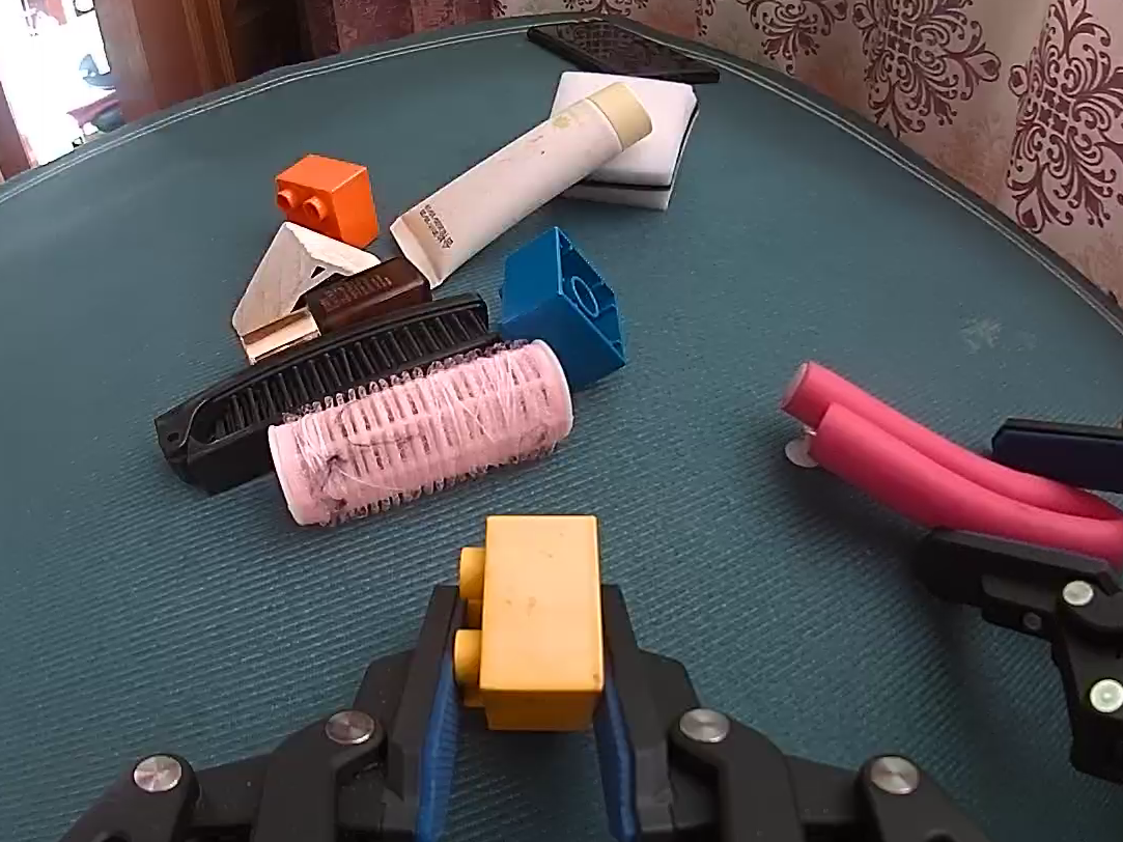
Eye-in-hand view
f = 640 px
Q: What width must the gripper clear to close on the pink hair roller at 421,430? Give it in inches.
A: 1.0 inches
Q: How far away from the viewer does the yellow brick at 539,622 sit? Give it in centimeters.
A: 9.8 centimeters
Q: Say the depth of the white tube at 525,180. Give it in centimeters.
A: 20.4 centimeters
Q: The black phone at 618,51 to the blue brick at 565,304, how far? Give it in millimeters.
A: 339 millimeters
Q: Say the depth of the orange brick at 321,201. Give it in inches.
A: 8.1 inches
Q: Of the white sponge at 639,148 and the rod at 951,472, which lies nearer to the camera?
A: the rod
